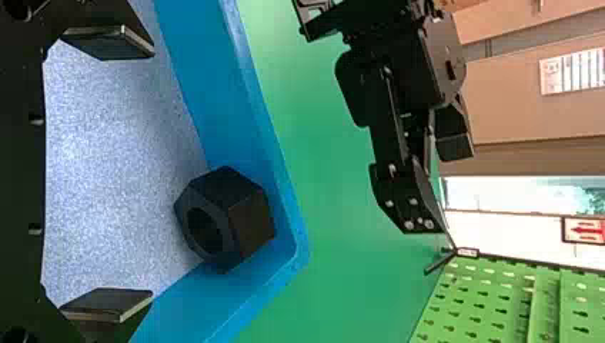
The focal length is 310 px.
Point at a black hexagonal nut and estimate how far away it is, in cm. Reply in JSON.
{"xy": [221, 205], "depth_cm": 26.6}
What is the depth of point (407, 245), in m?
0.765
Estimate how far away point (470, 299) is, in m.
0.823
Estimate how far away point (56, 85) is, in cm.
23.7
